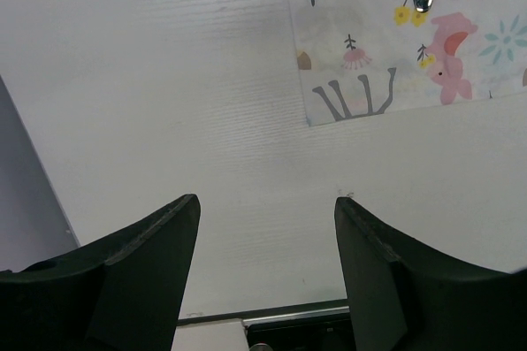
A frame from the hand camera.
Robot, is the metal edge rail located at (264, 312) under 50cm from your finger tips?
Options: Yes | No
-> Yes
